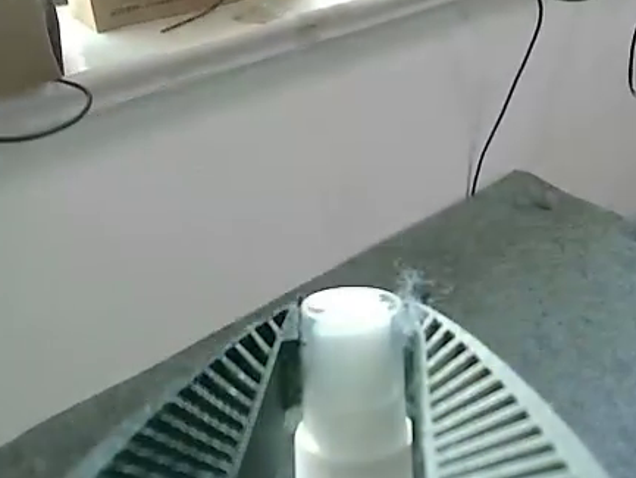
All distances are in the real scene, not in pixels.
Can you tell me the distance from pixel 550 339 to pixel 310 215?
0.768 feet

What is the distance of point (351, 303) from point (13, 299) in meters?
0.39

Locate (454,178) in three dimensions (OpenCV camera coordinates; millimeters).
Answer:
(151, -66, 725)

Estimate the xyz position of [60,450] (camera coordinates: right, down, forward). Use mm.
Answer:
(-188, 155, 496)

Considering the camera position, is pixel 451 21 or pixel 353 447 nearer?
pixel 353 447

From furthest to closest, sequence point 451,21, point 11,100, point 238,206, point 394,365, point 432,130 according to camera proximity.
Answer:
point 432,130 > point 451,21 > point 238,206 > point 11,100 > point 394,365

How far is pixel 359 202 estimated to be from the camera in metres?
0.64

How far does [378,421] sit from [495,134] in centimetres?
64.5

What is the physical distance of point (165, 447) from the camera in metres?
0.09

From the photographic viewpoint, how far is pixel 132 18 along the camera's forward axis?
18.01 inches

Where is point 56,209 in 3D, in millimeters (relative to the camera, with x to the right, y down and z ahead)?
(-178, -20, 455)

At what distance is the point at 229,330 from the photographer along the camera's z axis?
1.940ft

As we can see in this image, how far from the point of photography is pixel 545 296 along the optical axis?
60.5 centimetres

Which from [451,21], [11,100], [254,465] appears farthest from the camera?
[451,21]

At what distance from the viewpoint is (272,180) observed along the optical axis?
0.56m

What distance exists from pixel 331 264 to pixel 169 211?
196 millimetres

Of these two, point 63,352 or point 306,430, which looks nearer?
point 306,430

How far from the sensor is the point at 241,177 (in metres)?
0.54

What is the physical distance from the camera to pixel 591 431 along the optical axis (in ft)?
1.56

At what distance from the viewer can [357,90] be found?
581 mm

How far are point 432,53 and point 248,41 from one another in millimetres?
229

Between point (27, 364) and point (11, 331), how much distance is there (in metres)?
0.03

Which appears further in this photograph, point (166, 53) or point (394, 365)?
point (166, 53)
